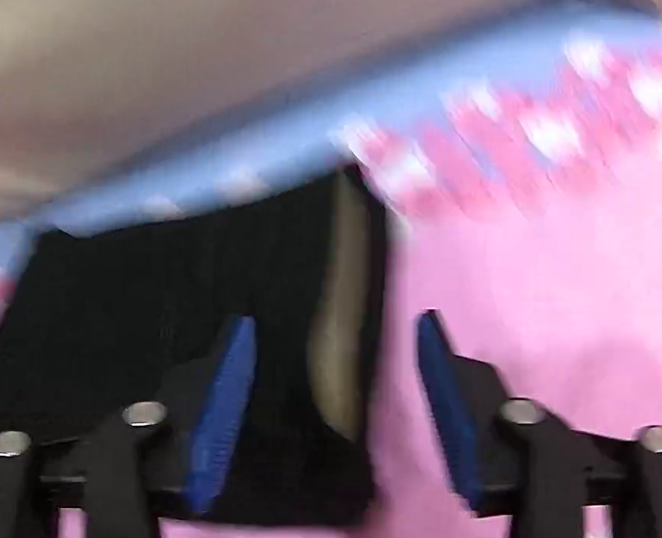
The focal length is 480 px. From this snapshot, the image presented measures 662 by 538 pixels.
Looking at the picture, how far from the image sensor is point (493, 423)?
3.17 inches

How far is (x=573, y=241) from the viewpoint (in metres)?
0.213

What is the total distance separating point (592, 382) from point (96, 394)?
0.805 ft

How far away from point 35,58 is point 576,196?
1.207 ft

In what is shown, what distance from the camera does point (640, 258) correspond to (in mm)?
190

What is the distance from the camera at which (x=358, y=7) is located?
0.285m

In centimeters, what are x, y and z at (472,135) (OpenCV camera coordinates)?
(8.8, -8.1, 27.7)

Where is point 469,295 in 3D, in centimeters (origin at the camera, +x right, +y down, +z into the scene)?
(6.6, 1.4, 22.1)

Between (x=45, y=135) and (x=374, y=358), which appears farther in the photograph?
(x=45, y=135)

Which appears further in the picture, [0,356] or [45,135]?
[45,135]

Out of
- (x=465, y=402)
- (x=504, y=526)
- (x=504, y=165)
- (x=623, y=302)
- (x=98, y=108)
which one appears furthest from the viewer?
(x=98, y=108)

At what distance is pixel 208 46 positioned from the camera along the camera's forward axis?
0.292 meters

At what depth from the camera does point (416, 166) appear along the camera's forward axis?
0.279 meters

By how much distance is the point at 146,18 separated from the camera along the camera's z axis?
0.256 m

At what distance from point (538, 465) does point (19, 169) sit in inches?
21.25

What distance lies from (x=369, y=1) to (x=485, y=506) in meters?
0.305

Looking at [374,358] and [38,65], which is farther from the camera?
[38,65]

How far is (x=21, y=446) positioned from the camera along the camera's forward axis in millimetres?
69

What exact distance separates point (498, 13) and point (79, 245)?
0.366 m

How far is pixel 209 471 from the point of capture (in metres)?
0.077

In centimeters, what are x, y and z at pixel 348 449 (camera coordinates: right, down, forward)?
(0.6, 6.9, 17.1)

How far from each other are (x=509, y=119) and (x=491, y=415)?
0.239 m

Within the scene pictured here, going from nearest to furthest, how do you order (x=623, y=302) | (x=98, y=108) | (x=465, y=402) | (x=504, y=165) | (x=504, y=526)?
(x=465, y=402)
(x=504, y=526)
(x=623, y=302)
(x=504, y=165)
(x=98, y=108)
